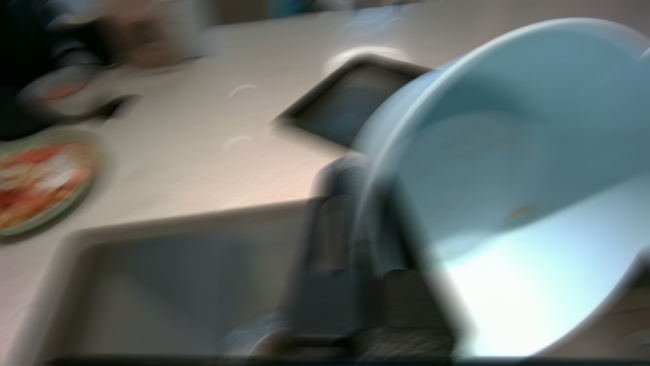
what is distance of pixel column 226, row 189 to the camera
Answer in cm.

45.6 cm.

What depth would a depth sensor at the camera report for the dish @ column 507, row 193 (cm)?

21.7 cm.

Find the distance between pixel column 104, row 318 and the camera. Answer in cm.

48.4 cm.

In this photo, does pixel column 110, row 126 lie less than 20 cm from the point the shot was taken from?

No.

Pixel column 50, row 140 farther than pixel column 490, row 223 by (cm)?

29.9 cm.

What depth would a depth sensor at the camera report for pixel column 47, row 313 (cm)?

36.8 cm.

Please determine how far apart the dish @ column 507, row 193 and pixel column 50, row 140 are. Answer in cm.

64.2 cm.

